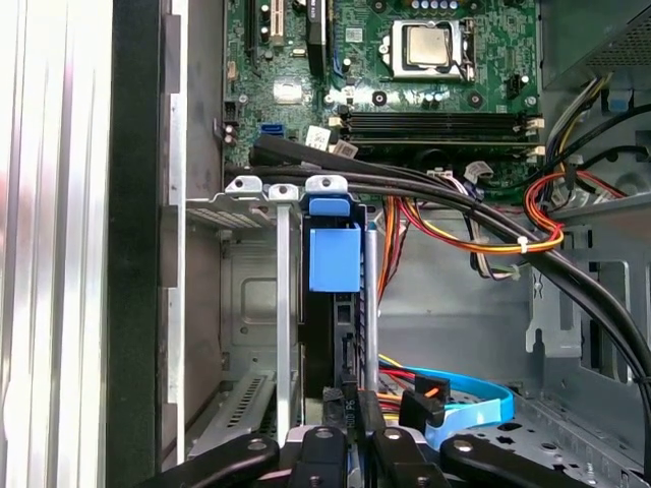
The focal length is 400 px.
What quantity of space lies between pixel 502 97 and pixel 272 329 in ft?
0.842

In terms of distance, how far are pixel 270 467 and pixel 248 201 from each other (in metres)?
0.116

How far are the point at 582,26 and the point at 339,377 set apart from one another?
0.288 m

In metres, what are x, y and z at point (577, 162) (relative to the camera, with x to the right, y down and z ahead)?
(0.193, -0.067, 0.306)

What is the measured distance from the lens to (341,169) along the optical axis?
0.239m

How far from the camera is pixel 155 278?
0.148 metres

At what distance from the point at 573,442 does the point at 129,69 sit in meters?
0.281

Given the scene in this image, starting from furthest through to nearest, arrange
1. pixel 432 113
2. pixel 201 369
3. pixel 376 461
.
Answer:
pixel 432 113 > pixel 201 369 > pixel 376 461

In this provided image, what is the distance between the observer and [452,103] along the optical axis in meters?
0.310

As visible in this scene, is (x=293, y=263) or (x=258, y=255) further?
(x=258, y=255)

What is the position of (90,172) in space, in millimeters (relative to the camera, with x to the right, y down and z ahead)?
(-192, -63, 325)

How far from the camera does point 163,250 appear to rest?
0.152 m

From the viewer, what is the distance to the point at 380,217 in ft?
0.863

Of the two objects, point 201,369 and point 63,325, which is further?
point 63,325

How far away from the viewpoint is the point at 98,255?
0.322 metres

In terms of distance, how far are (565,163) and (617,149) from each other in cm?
6.2

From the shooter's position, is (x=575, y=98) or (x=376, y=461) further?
(x=575, y=98)

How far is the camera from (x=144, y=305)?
14.7 cm

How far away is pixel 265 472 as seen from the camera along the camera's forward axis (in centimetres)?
9.8

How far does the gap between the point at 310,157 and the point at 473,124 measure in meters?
0.143

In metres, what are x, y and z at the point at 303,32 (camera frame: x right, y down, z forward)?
(-0.017, -0.170, 0.312)

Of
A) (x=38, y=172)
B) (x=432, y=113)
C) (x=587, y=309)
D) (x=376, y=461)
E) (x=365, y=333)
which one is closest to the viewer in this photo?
(x=376, y=461)

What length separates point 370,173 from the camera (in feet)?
0.789
